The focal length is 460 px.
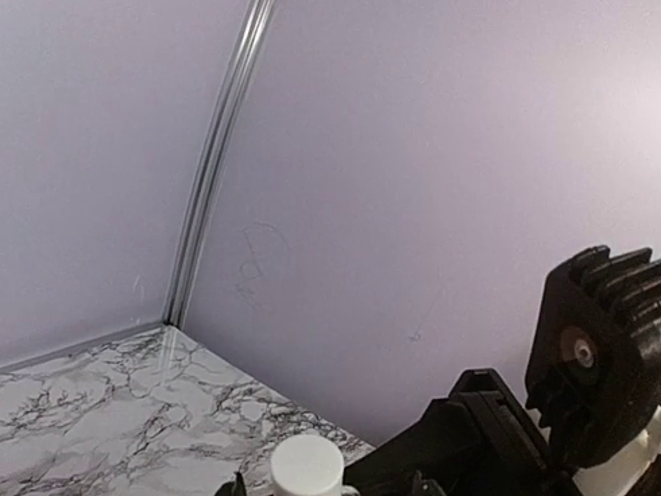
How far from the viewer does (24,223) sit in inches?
20.71

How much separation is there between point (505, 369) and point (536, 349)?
57.4 centimetres

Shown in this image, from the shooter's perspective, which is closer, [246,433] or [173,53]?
[246,433]

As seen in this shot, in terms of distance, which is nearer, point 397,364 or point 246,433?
point 246,433

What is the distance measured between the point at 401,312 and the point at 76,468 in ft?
1.66

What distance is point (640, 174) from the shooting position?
0.53 m

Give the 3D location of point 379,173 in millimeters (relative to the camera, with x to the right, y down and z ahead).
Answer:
(76, -115, 692)

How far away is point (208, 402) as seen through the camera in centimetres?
64.4

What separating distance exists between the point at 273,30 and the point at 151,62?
0.24 m

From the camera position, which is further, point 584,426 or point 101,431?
point 101,431

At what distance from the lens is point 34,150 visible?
50.4 cm

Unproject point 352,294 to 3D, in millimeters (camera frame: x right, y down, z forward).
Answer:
(36, 74, 725)

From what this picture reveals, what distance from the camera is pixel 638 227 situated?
53.2cm

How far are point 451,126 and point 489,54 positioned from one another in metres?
0.12

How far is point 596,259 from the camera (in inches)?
3.67

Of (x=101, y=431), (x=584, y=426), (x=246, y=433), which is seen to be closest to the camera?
(x=584, y=426)

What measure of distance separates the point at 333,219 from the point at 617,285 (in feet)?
2.14

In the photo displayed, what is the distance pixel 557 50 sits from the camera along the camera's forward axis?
0.56 meters

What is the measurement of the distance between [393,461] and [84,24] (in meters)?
0.62

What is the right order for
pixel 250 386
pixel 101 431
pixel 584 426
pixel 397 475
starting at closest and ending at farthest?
pixel 584 426 < pixel 397 475 < pixel 101 431 < pixel 250 386

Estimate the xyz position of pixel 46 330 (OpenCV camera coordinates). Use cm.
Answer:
(-44.5, 12.6, 61.1)

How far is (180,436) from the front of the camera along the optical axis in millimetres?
551

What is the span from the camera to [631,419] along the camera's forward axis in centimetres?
8.1
